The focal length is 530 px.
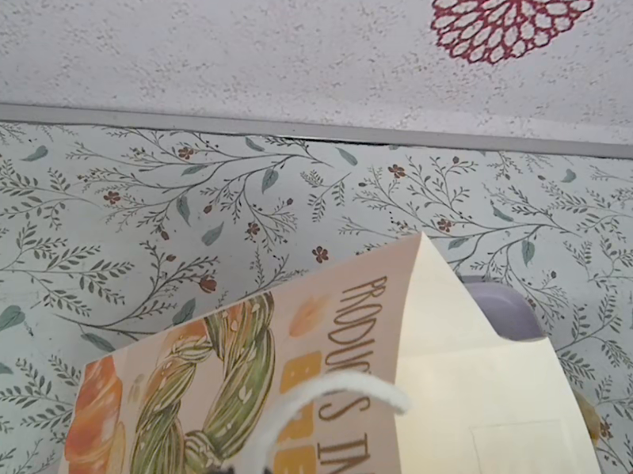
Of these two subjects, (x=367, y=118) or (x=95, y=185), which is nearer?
(x=95, y=185)

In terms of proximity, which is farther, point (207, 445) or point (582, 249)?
point (582, 249)

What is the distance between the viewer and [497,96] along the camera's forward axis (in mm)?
675

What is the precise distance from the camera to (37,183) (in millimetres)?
487

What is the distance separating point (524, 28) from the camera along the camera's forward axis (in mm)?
597

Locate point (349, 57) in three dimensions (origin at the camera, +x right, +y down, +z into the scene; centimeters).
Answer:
(3.1, -18.6, 58.3)

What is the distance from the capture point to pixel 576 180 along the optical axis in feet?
2.245

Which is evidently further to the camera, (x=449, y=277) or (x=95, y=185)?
(x=95, y=185)

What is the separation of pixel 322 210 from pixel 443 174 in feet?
0.525

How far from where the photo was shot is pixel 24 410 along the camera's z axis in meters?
0.392

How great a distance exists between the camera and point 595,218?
0.660m

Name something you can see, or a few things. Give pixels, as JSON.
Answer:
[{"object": "cream paper bag", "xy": [449, 350]}]

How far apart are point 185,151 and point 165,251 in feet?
0.383

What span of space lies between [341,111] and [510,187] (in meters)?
0.211

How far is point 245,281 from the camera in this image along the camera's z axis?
499 mm

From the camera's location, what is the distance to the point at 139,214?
0.502 m

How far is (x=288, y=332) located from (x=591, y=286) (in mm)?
486

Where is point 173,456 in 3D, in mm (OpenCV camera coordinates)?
(-60, 83, 216)
